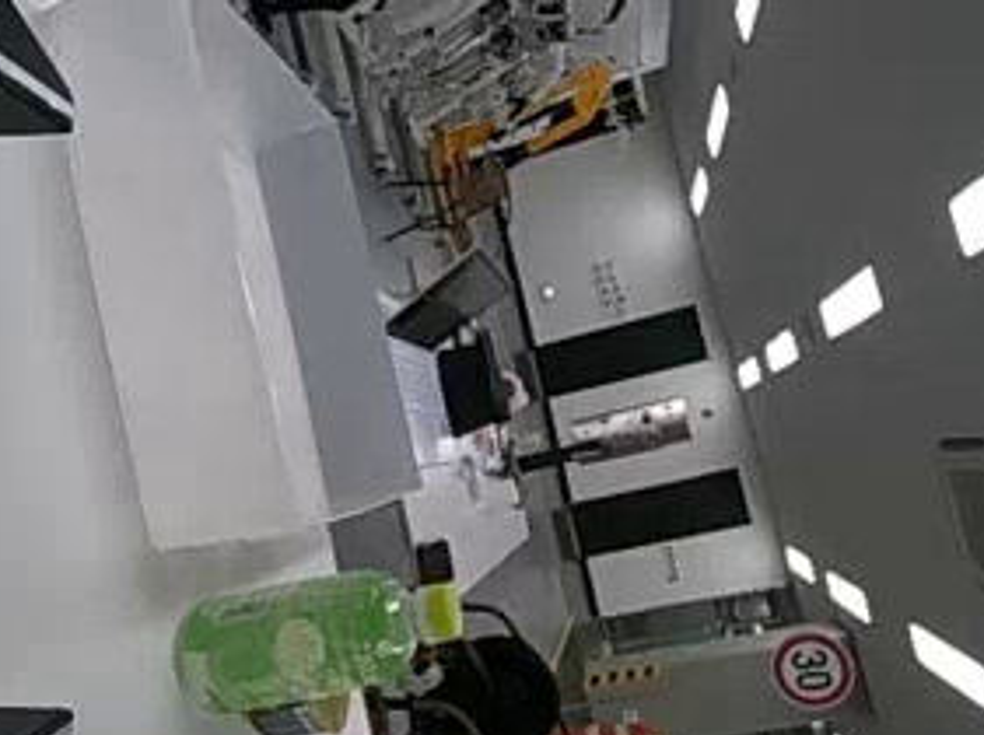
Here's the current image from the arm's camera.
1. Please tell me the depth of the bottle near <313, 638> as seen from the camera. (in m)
0.400 m
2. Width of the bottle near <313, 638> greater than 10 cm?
nope
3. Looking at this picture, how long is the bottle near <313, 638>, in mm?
159 mm
